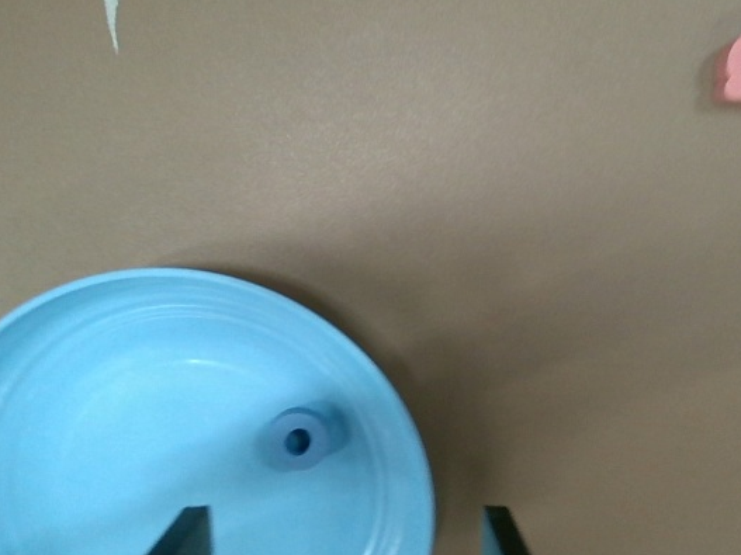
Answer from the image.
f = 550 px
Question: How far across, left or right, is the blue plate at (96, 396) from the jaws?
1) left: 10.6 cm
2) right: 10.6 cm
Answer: 1

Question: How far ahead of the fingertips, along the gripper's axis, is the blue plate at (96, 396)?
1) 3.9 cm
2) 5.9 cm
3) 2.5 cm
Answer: 2

